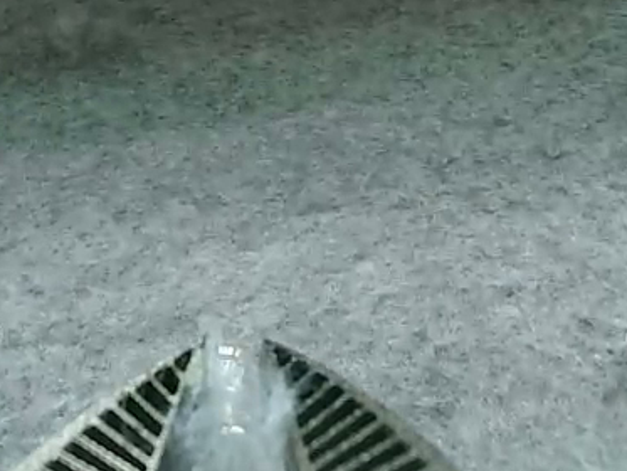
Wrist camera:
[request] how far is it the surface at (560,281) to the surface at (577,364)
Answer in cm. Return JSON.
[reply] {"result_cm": 3.5}
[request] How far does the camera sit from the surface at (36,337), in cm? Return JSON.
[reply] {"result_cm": 25.3}
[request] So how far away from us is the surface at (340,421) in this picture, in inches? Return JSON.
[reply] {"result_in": 4.4}
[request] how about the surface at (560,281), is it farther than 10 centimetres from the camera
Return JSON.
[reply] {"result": true}
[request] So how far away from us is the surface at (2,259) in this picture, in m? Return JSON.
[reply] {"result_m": 0.281}
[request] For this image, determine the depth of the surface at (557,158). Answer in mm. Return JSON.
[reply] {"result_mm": 321}
